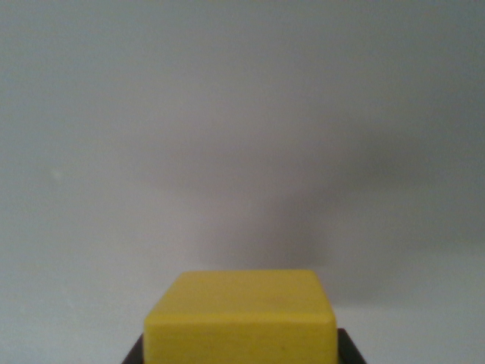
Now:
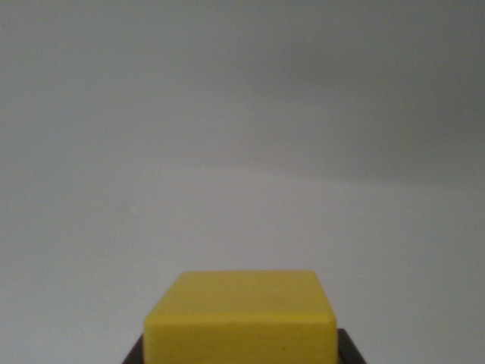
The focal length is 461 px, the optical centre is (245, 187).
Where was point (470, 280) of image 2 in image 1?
out of view
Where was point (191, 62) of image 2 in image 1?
out of view
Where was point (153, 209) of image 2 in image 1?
[86, 172]
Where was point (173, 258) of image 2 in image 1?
[118, 247]
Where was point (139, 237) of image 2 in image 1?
[66, 215]
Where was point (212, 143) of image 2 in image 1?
[175, 69]
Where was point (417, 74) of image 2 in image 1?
out of view
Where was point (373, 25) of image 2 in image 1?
out of view
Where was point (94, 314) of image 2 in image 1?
[1, 331]
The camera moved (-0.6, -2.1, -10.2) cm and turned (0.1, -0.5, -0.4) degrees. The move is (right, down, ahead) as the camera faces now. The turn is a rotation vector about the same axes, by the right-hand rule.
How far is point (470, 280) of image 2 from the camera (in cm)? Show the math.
In image 1: out of view, so can't triangulate
Estimated depth ≈ 28.4 cm
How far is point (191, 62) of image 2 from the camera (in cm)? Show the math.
In image 1: out of view, so can't triangulate
Estimated depth ≈ 29.1 cm
